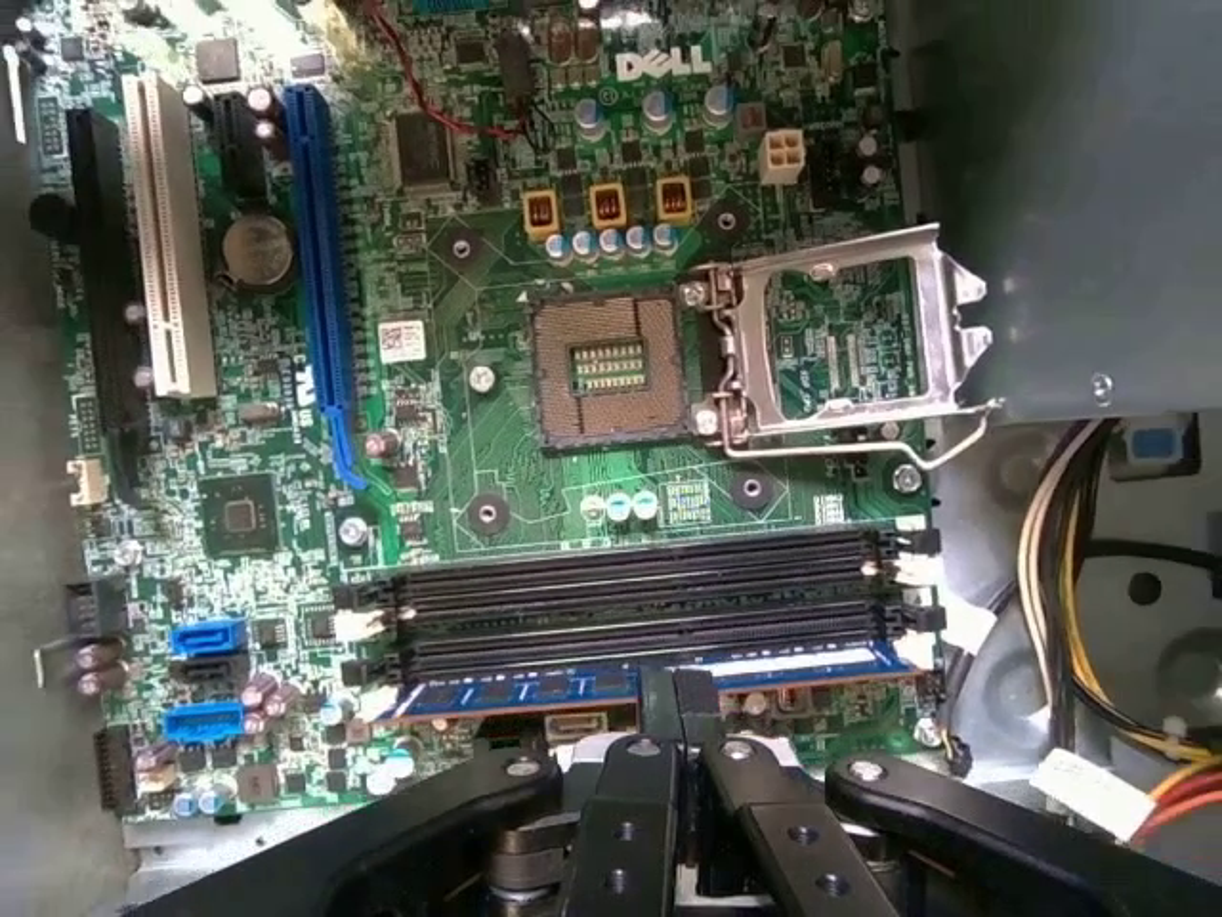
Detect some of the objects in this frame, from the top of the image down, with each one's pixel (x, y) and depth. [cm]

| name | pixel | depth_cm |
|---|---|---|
| white expansion slot | [157, 121] | 19.9 |
| white power connector | [781, 155] | 19.9 |
| black memory slot | [107, 274] | 20.6 |
| green computer motherboard | [350, 293] | 21.4 |
| blue expansion slot | [323, 302] | 20.7 |
| metal CPU socket bracket | [745, 402] | 20.8 |
| black memory slot | [850, 614] | 20.8 |
| blue expansion slot | [220, 637] | 20.9 |
| blue RAM stick | [791, 665] | 19.1 |
| blue RAM stick | [564, 686] | 20.0 |
| blue expansion slot | [516, 692] | 20.0 |
| blue expansion slot | [199, 723] | 21.5 |

